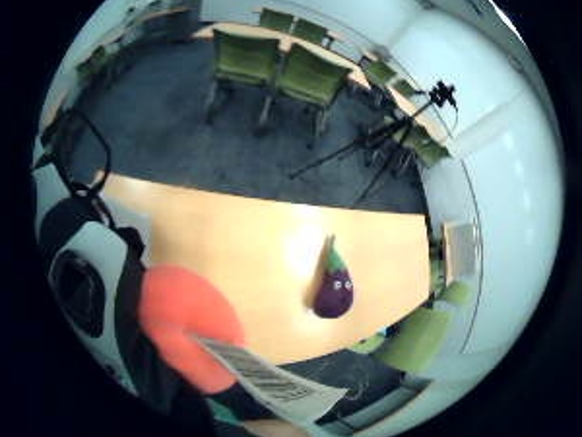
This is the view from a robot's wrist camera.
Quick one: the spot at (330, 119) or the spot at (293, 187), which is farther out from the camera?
Of the spot at (293, 187) and the spot at (330, 119), the one sitting further away is the spot at (330, 119).

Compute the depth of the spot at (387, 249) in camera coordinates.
The picture puts the spot at (387, 249) at a depth of 48.2 cm.

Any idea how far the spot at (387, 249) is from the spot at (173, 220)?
The direct distance between the spot at (387, 249) and the spot at (173, 220) works out to 67.4 cm.

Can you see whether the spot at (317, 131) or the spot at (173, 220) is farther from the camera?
Given the spot at (317, 131) and the spot at (173, 220), the farther one from the lens is the spot at (317, 131).

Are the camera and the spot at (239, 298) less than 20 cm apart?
nope

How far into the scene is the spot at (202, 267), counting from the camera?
The spot at (202, 267) sits 29.6 cm from the camera.

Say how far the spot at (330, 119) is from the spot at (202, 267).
In the real scene, the spot at (330, 119) and the spot at (202, 267) are separated by 206.9 cm, point to point.

